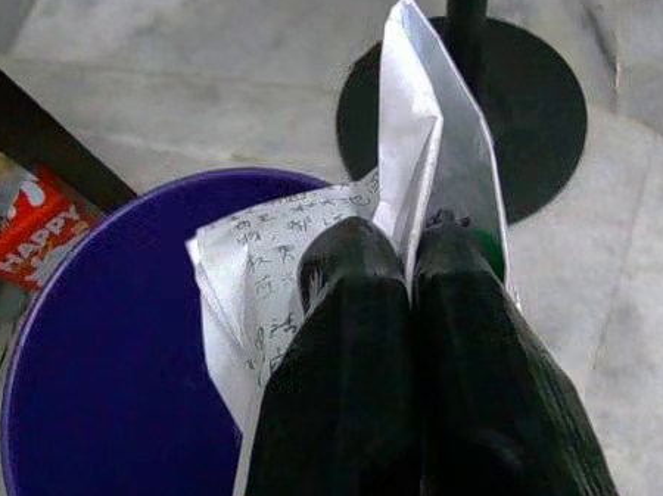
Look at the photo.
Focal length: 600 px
Seen from the camera, the spot at pixel x=162, y=12 lies at a depth of 839 mm.
The depth of the spot at pixel x=44, y=74 is 836 mm.
The spot at pixel x=603, y=171 appears at a camera distance of 686 mm.
Measured from the camera, the farther of the spot at pixel x=192, y=59 and the spot at pixel x=584, y=280 is the spot at pixel x=192, y=59.
Seen from the camera, the spot at pixel x=654, y=6 lies at a depth of 742 mm.
From the spot at pixel x=584, y=280 to the spot at pixel x=44, y=74 it is 757 mm.
The spot at pixel x=61, y=18 has a depth from the camera of 861 mm.
